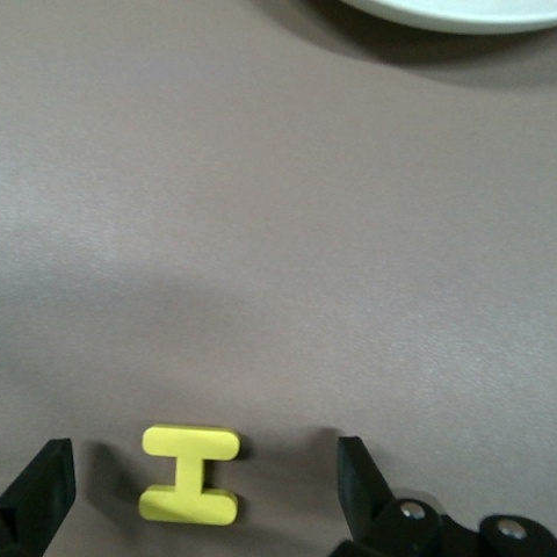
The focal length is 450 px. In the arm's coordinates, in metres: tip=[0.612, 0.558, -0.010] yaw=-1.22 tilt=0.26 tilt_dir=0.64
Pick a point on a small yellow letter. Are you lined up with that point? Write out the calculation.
Small yellow letter: at (182, 501)
Going straight down, the gripper lands at: (206, 443)
Offset right in the image: about -0.005 m
Offset up in the image: about -0.014 m
Image right, in the arm's axes = (cos(yaw), sin(yaw)) = (cos(-1.22), sin(-1.22)) = (0.344, -0.939)
Image up, in the arm's axes = (-sin(yaw), cos(yaw)) = (0.939, 0.344)
Move = offset right * image right + offset up * image up = -0.005 * (0.344, -0.939) + (-0.014) * (0.939, 0.344) = (-0.015, 0.000) m
New position = tip + move = (0.612, 0.558) + (-0.015, 0.000) = (0.597, 0.558) m
Length of the move = sqrt((-0.015)^2 + 0.000^2) = 0.015 m
Lined up (within 0.02 m)? 0.015 < 0.02, so yes
